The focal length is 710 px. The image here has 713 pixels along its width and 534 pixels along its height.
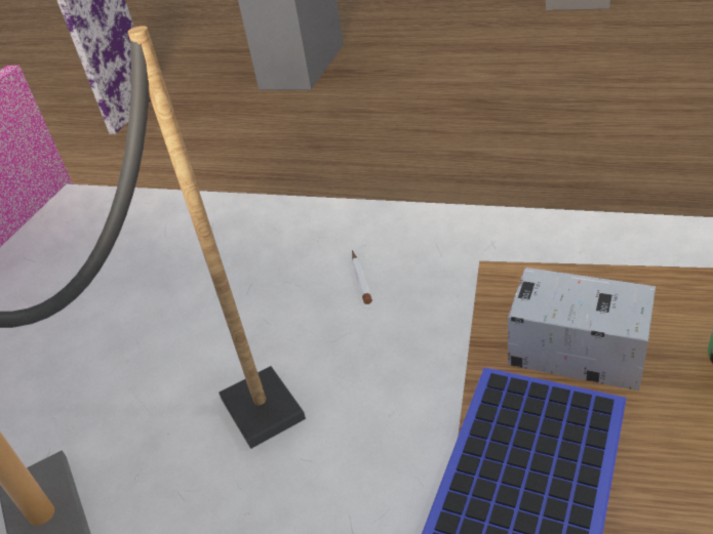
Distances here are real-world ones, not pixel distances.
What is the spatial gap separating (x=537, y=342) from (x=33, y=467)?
0.477 metres

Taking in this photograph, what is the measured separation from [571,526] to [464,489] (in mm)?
86

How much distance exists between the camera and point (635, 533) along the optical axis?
0.544 metres

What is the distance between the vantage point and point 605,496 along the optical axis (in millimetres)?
556

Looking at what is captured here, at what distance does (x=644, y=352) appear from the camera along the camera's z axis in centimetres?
61.5

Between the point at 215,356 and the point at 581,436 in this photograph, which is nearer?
the point at 581,436

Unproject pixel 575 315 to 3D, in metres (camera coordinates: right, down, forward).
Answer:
(0.198, 0.044, 0.641)

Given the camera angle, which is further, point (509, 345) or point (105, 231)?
point (509, 345)

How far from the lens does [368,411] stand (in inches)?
26.44

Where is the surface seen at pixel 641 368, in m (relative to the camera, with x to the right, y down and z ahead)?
(0.254, 0.090, 0.628)

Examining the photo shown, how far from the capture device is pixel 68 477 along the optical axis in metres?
0.641

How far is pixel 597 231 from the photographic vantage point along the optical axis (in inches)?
32.92

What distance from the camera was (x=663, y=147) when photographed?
93.07 inches

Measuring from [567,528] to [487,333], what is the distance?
23.4 cm

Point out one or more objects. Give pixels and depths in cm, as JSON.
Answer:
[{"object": "box", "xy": [581, 327], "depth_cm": 62.8}]

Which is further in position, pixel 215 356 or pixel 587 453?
pixel 215 356

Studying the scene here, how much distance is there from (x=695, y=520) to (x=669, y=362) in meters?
0.166

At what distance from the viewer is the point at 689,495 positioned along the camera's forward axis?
56.2 centimetres
